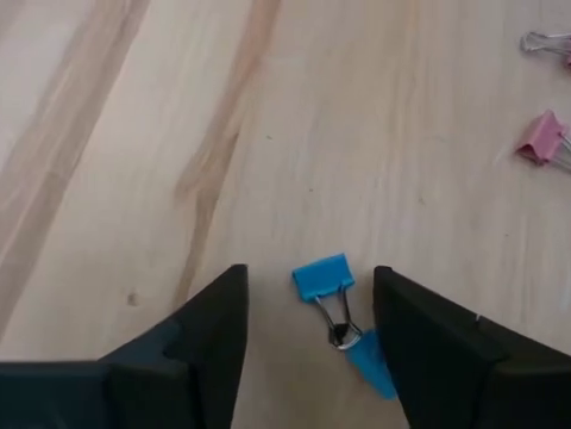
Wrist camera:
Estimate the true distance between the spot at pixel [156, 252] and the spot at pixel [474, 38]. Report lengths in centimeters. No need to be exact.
11 cm.
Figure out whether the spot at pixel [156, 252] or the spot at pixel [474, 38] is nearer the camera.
The spot at pixel [156, 252].
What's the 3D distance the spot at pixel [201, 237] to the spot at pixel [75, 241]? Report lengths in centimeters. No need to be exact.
3 cm.
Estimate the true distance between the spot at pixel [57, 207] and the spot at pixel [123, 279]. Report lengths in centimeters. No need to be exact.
3 cm.
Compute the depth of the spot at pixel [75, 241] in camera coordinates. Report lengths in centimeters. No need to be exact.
10 cm.
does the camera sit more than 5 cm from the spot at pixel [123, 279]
Yes.
